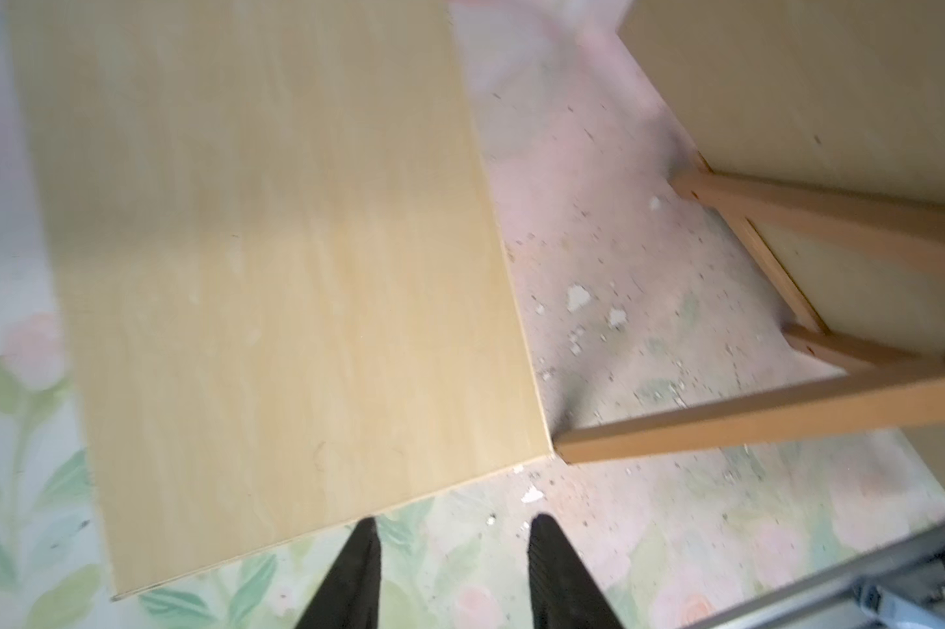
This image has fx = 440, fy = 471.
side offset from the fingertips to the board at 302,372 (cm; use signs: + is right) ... -10.5
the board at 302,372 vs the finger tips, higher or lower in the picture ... higher
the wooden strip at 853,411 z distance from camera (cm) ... 18.1
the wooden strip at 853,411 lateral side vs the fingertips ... right
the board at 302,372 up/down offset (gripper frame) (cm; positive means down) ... 10.3
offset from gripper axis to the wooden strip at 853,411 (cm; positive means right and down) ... 16.5, 4.0
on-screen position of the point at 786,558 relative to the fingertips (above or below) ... below
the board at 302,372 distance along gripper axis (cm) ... 17.7
